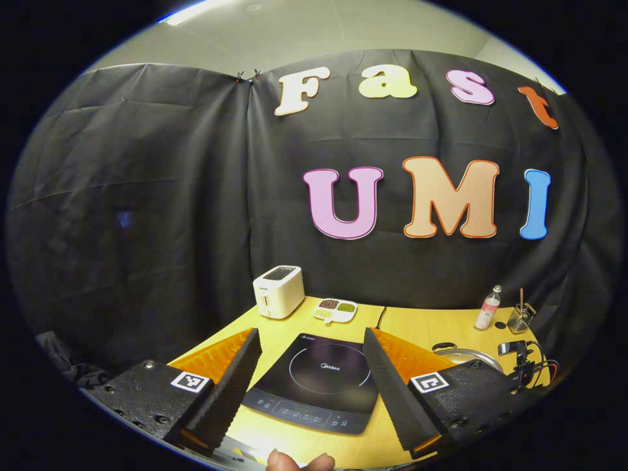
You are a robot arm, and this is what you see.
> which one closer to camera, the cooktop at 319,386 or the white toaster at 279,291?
the cooktop
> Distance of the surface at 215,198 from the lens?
790 mm
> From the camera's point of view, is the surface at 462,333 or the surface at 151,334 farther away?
the surface at 151,334
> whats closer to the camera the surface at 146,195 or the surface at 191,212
the surface at 146,195
